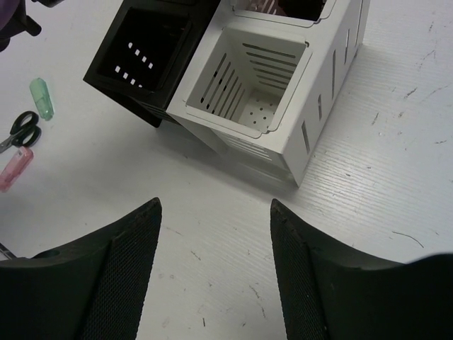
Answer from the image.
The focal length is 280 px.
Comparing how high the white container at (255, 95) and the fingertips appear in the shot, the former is higher.
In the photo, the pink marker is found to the left of the gripper.
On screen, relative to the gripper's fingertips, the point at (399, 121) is higher.
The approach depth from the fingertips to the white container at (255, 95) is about 19 cm.
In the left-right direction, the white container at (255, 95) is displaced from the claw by 4 cm right.
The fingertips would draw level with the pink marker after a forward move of 22 cm.
